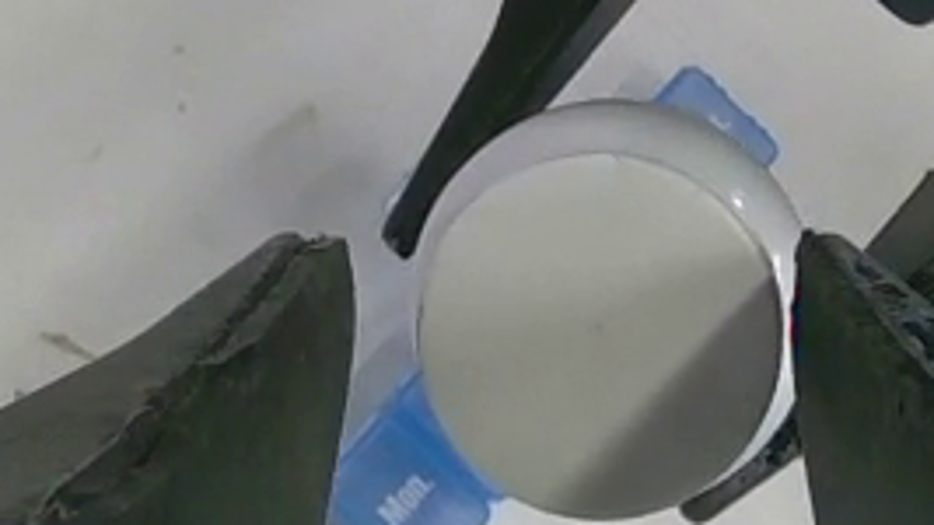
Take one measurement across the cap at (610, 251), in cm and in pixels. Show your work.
Real span ≈ 4.6 cm
Edges: (588, 519), (623, 101)
Apparent span = √((623 − 588)² + (519 − 101)²) = 419 px
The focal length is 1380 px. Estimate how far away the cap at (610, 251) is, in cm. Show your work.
Distance = focal length × real span ÷ apparent span = 1380 × 4.6 ÷ 419 = 15.2 cm
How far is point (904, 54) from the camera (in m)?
0.480
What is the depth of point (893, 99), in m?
0.471
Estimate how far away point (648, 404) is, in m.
0.144
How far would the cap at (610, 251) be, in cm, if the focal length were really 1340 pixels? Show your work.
Distance = focal length × real span ÷ apparent span = 1340 × 4.6 ÷ 419 = 14.7 cm
